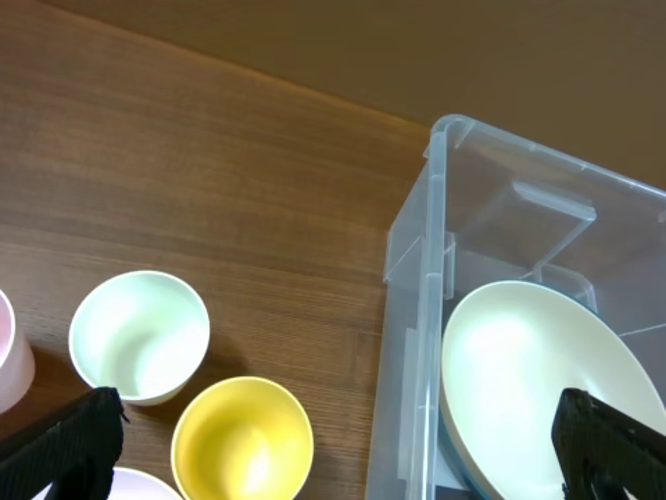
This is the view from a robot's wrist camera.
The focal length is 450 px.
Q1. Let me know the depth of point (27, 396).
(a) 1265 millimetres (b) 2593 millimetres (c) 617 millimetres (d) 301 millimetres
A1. d

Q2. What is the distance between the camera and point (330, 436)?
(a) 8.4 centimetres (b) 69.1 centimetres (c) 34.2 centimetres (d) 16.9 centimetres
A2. c

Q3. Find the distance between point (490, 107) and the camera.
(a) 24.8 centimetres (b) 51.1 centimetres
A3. b

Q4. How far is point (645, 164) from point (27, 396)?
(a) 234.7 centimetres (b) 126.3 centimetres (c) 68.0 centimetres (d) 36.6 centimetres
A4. c

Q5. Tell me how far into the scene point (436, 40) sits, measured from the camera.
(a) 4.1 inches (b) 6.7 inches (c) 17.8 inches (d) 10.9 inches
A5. c

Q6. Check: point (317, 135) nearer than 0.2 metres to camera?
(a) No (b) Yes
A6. a

